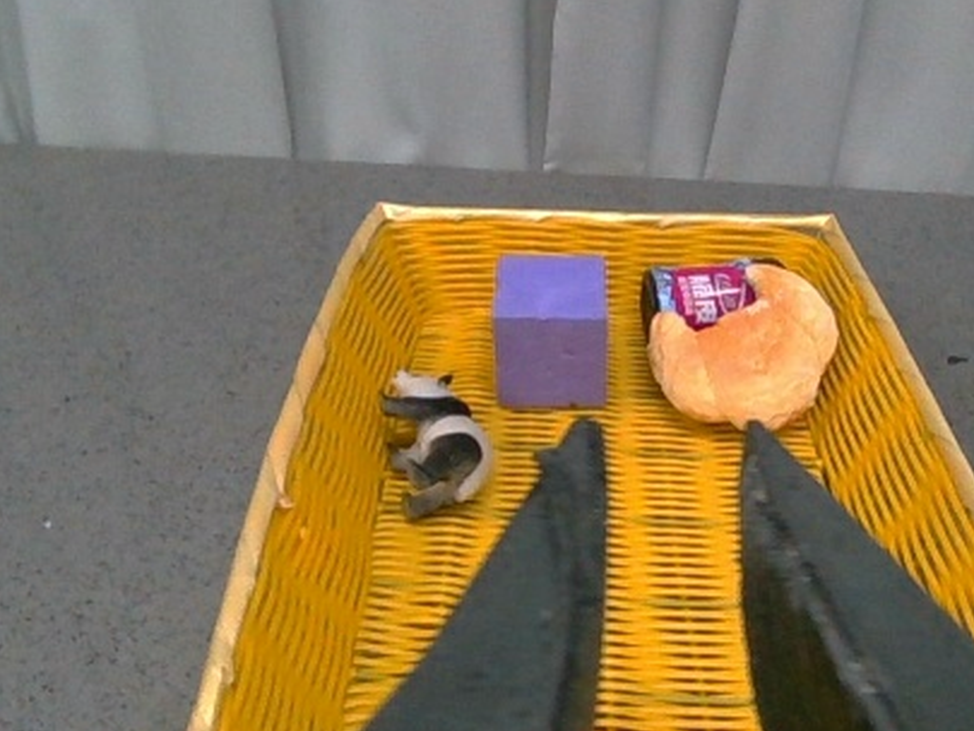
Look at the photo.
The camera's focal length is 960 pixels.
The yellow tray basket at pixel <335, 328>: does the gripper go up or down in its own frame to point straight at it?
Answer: down
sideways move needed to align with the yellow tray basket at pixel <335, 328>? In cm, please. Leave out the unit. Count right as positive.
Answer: -12.3
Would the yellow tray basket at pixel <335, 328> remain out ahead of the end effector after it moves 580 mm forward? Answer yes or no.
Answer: No.
